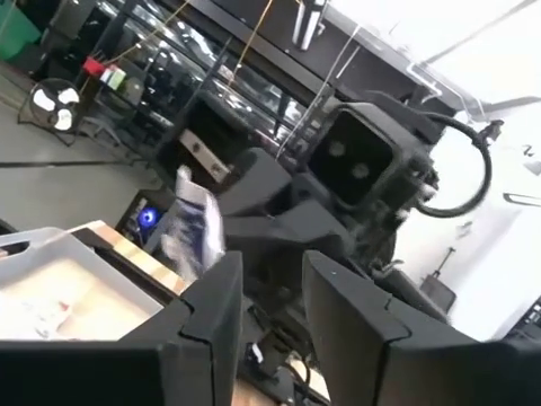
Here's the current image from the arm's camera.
Operator: Estimate the distance from the camera to the surface at (223,86).
Robot: From where the picture was taken, the surface at (223,86) is about 4.30 m away.
Operator: What depth would a depth sensor at the camera report for the surface at (411,244)?
Robot: The surface at (411,244) sits 4.52 m from the camera.
Operator: Straight-line distance, the surface at (319,95) to the surface at (451,96)?
Robot: The straight-line distance between the surface at (319,95) and the surface at (451,96) is 1.46 m.
